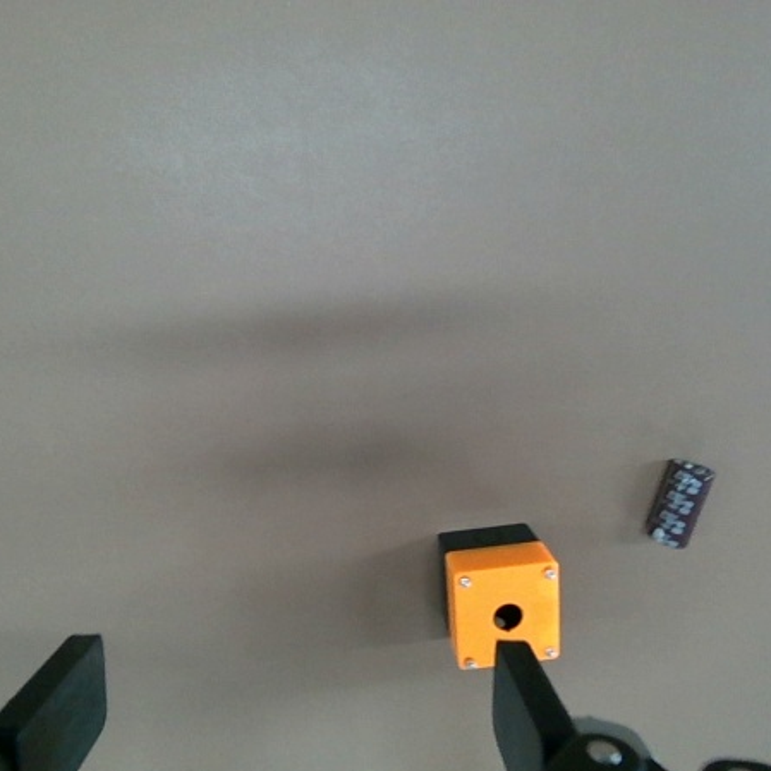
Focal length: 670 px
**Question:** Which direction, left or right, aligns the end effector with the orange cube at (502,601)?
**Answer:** Right

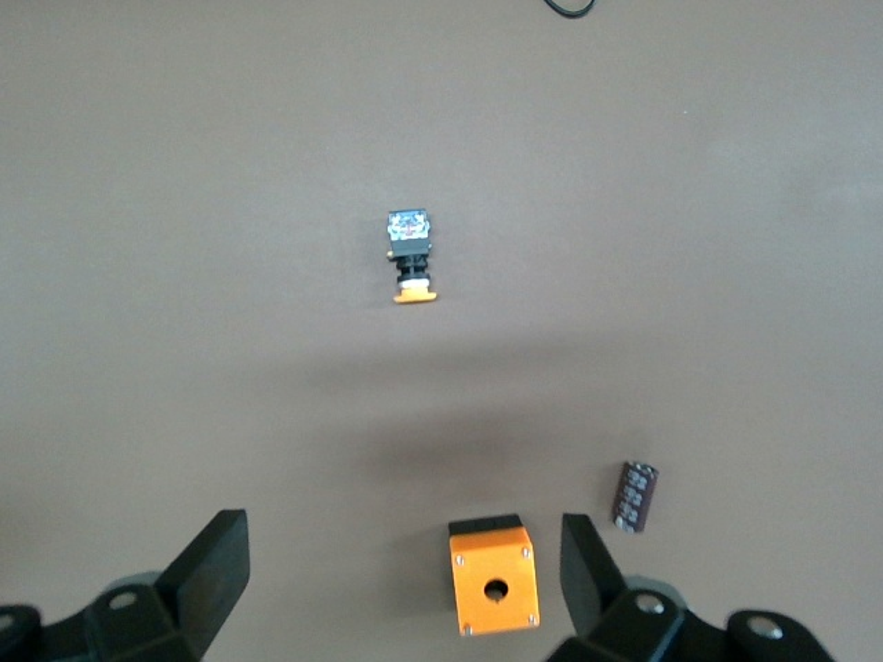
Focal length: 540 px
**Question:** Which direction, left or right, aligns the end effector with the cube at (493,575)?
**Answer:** Right

